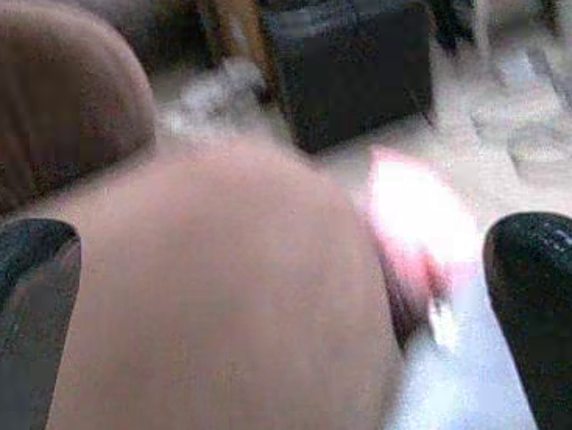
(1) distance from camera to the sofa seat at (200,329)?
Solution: Roughly 48.7 centimetres.
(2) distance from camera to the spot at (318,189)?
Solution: Roughly 70.4 centimetres.
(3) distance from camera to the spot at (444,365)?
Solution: Roughly 46.3 centimetres.
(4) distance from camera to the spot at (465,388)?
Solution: Roughly 44.4 centimetres.
